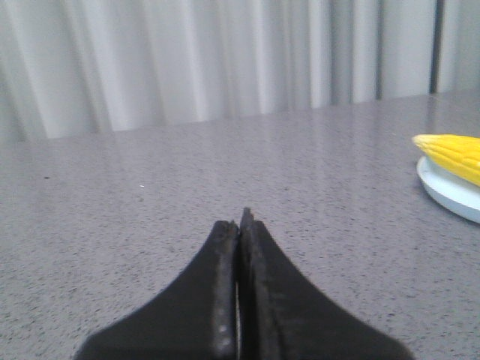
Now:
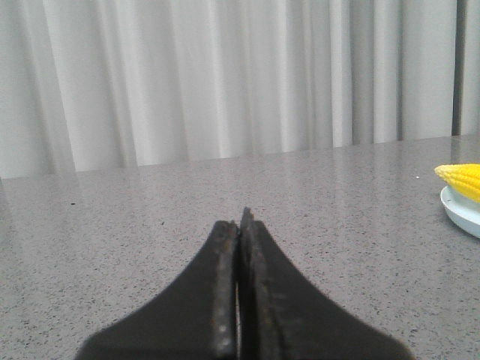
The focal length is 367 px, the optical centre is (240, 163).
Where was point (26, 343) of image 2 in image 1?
[9, 337]
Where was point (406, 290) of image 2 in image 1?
[384, 271]
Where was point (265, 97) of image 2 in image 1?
[243, 57]
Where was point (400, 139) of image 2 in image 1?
[378, 96]
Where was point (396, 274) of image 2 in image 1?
[374, 254]
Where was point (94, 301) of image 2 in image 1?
[75, 289]
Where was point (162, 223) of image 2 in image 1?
[141, 200]
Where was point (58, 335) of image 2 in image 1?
[40, 328]
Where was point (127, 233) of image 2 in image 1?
[105, 212]
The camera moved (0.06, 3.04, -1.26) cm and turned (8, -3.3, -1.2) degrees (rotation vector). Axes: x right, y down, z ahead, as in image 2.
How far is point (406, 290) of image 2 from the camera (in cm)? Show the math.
Match in image 1: (384, 271)
Lens distortion: small
Without the rotation = (384, 271) rotated by (-8, 3.3, 1.2) degrees = (415, 337)
Disparity in y = 337 - 290 = 47 px
Pixels from centre = 337 - 163 = 174 px
Depth = (focal length · move down - pixels from centre · move ahead) / disparity = (367 · 3.04 - 174 · (-1.26)) / 47 = (1115.68 - (-219.24)) / 47 = 1334.92 / 47 = 28.4 cm
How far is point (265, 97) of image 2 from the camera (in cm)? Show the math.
Match in image 1: (243, 57)
Lens distortion: small
Without the rotation = (243, 57) rotated by (-8, 3.3, 1.2) degrees = (265, 111)
Disparity in y = 111 - 97 = 14 px
Pixels from centre = 111 - 163 = -52 px
Depth = (focal length · move down - pixels from centre · move ahead) / disparity = (367 · 3.04 - (-52) · (-1.26)) / 14 = (1115.68 - 65.52) / 14 = 1050.16 / 14 = 75.0 cm
